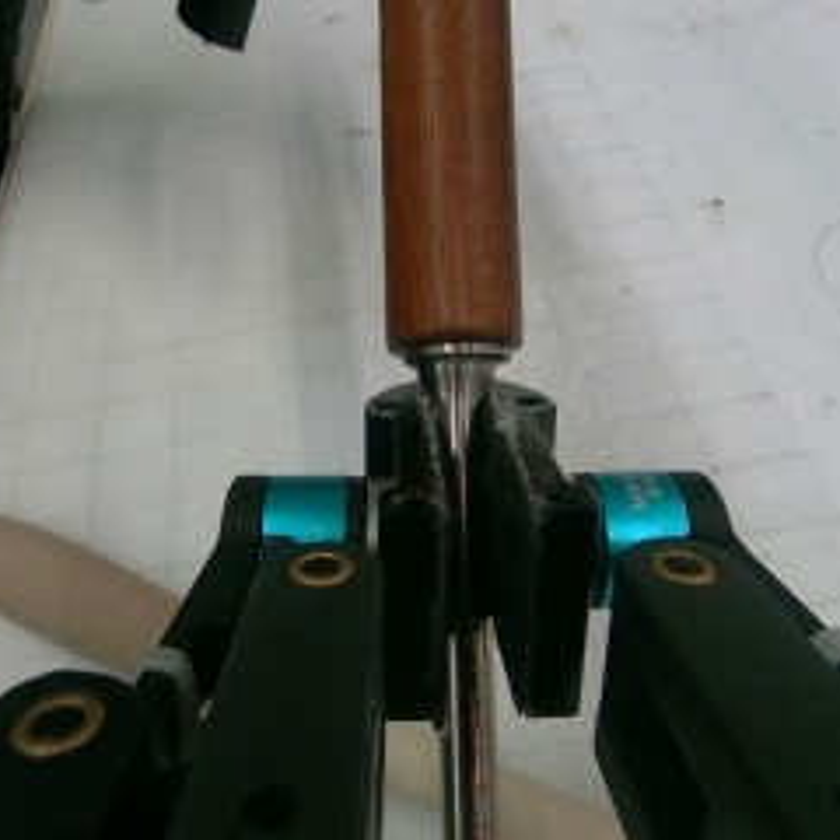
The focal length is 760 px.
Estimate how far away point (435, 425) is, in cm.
9.5
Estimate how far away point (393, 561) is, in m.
0.078
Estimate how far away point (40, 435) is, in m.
0.231
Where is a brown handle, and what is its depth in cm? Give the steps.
Position in the image: (442, 36)
Edges: (387, 176), (513, 174)
Span in pixels = √((513 - 387)² + (176 - 174)²) = 126 px
True span ≈ 1.6 cm
Distance from the camera = focal length · true span / span in pixels = 760 · 1.6 / 126 = 9.7 cm
